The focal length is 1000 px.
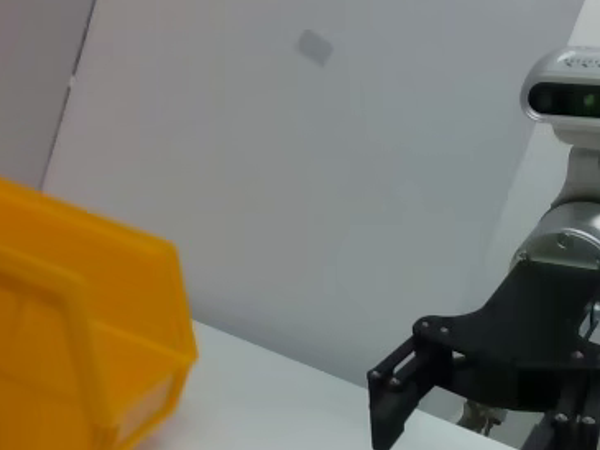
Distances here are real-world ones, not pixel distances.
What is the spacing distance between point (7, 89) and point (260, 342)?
305mm

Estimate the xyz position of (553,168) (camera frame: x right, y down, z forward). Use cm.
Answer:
(63.4, -14.2, 250.6)

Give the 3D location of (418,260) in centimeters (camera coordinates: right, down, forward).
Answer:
(10.5, 3.1, 88.5)

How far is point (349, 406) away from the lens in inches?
31.08

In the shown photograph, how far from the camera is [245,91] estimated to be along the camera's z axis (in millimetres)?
892

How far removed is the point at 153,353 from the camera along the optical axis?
584mm

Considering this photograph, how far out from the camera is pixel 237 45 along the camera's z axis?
89.0 cm

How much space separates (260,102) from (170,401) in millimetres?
382

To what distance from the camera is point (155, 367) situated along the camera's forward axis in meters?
0.580

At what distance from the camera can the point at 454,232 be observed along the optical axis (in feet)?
2.881

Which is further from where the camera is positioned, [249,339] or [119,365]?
[249,339]

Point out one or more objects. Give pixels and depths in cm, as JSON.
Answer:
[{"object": "trash can", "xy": [23, 327], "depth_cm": 46.9}]

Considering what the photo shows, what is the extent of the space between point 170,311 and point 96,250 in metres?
0.055

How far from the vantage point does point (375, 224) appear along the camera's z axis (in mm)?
887

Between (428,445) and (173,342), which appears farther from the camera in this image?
(428,445)

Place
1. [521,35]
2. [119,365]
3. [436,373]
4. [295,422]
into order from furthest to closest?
1. [521,35]
2. [295,422]
3. [119,365]
4. [436,373]

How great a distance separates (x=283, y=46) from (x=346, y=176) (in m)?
0.124

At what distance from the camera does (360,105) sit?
878mm
